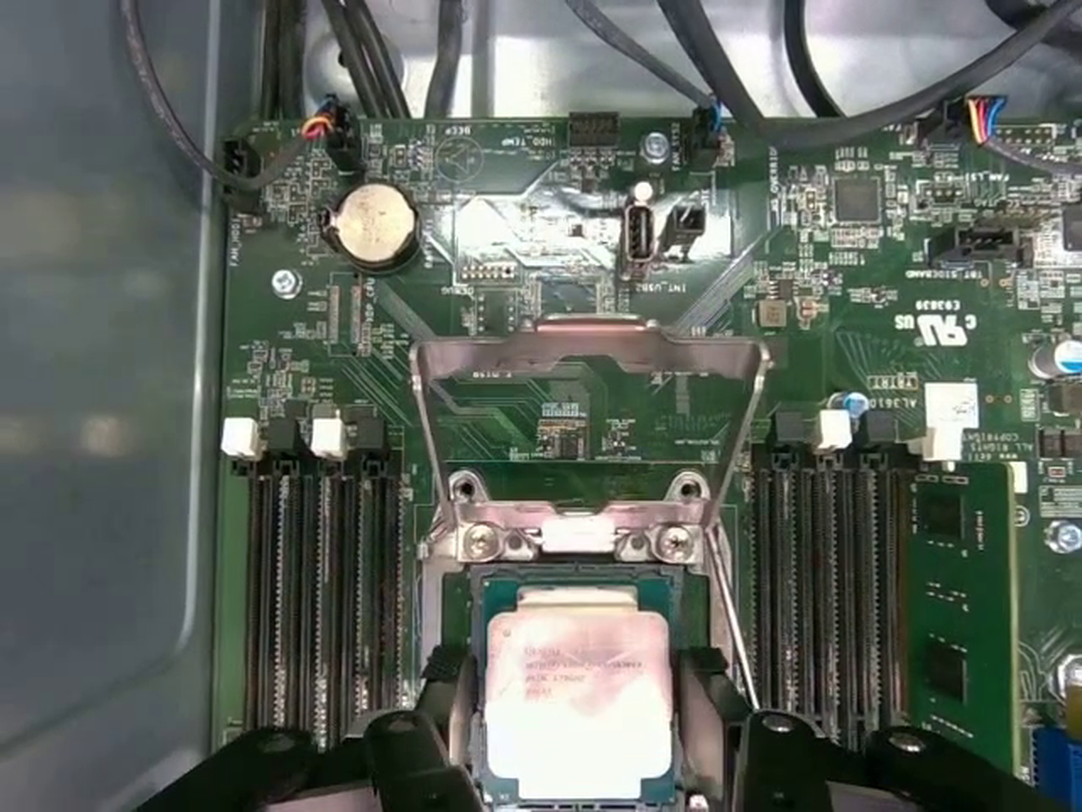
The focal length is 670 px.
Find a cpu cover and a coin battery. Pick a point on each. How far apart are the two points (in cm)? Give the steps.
Cpu cover: at (584, 349), depth: about 16.7 cm
Coin battery: at (374, 227), depth: about 16.5 cm
Difference in the image plane: about 6.0 cm
Depth difference = 16.7 - 16.5 = 0.2 cm
Total distance = sqrt(difference in the image plane^2 + depth difference^2) = sqrt(6.0^2 + 0.2^2) = 6.0 cm
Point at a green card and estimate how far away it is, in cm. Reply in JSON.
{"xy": [954, 626], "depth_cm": 14.3}
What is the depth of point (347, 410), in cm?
16.9
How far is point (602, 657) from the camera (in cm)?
15.6
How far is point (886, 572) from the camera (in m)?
0.159
